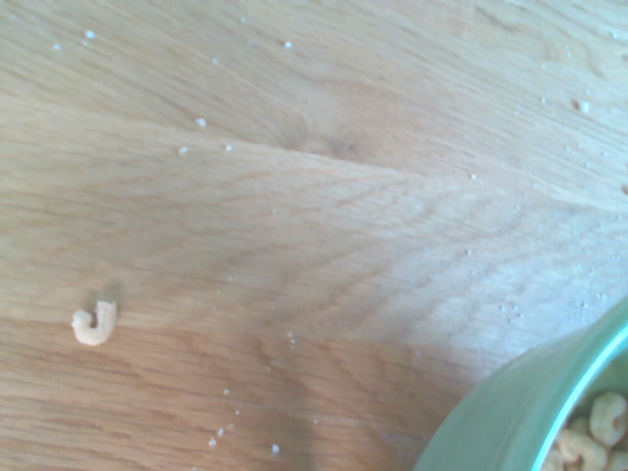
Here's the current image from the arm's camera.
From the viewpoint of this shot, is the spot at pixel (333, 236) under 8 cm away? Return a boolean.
false
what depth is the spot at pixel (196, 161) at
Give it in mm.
about 151 mm
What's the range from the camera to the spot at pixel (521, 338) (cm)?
about 17.9 cm
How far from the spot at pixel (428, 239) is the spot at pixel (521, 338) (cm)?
about 4.2 cm
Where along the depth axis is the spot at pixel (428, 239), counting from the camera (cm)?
about 17.4 cm
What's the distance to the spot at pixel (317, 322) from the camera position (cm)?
about 15.5 cm
